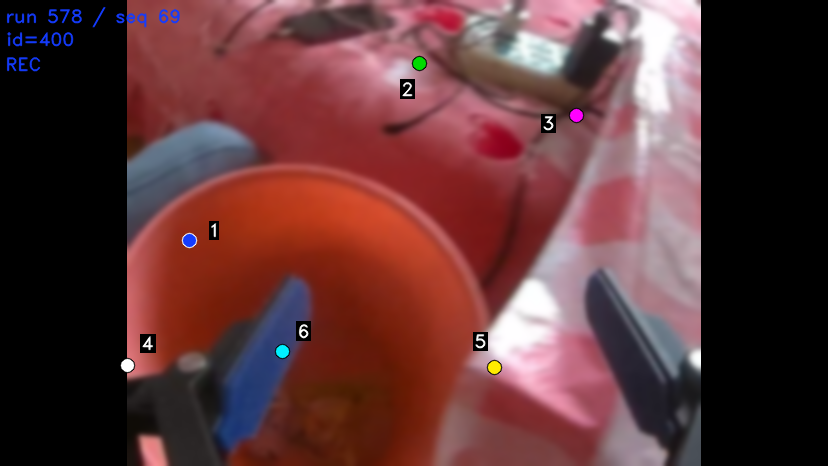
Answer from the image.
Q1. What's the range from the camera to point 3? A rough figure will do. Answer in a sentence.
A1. The estimated depth of point 3 from the camera is 38 cm.

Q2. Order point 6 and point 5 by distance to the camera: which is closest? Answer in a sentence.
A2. Of point 6 and point 5, the shallower in depth is point 6.

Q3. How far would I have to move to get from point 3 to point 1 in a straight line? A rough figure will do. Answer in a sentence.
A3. The distance of point 3 from point 1 is about 37 cm.

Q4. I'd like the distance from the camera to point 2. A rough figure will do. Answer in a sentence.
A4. In this image, the depth of point 2 is roughly 39 cm.

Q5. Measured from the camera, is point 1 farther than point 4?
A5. yes

